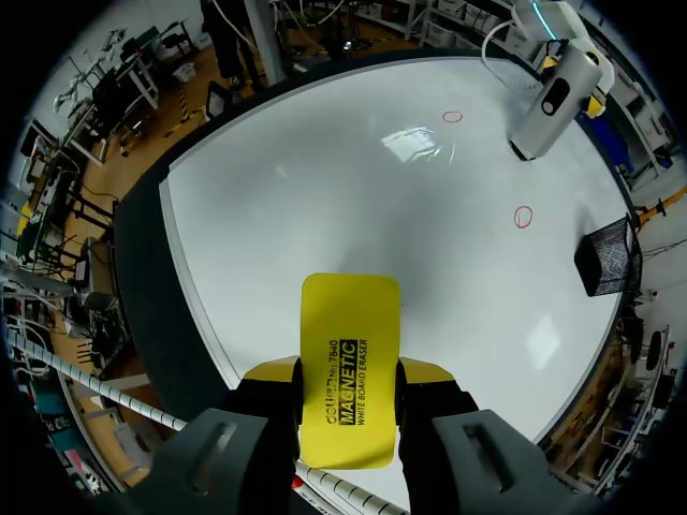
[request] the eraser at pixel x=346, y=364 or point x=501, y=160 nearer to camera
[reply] The eraser at pixel x=346, y=364
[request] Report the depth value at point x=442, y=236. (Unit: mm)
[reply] 197 millimeters
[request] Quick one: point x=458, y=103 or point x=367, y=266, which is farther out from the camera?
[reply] Point x=458, y=103
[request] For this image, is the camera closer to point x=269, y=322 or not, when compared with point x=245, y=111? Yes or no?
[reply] Yes
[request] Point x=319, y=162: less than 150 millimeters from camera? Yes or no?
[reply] No
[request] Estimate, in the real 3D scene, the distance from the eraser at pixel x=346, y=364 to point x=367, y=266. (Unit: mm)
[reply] 108 millimeters
